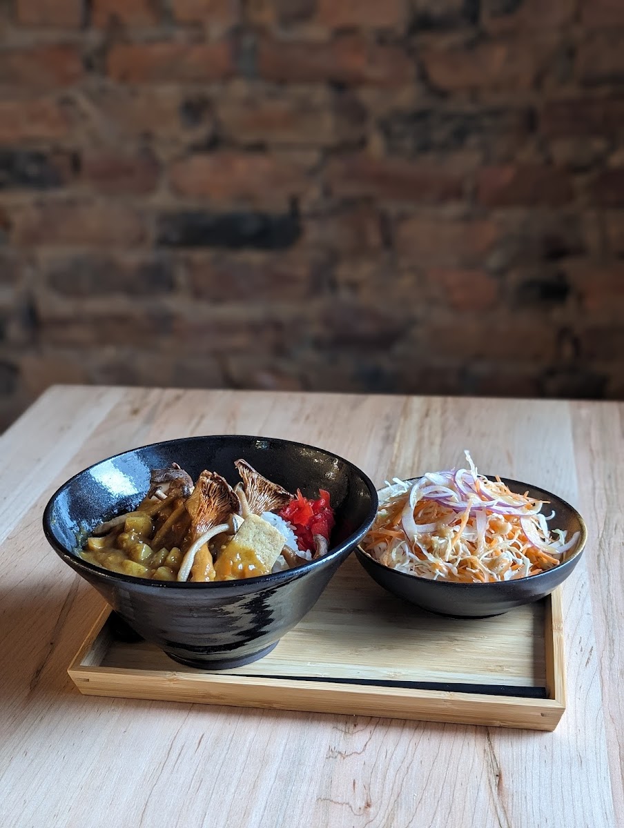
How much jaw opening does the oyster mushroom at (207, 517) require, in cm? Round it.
3 centimeters.
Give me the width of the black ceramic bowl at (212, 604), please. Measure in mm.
184 millimeters.
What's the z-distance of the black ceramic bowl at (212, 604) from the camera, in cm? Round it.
79 centimeters.
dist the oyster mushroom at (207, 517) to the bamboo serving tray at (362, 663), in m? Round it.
0.13 meters.
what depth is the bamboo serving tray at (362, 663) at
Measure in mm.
855 millimeters.
